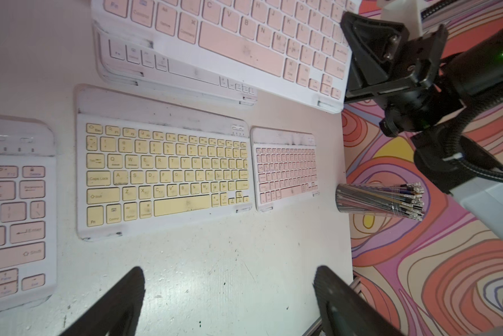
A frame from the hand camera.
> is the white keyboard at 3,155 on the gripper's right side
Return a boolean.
false
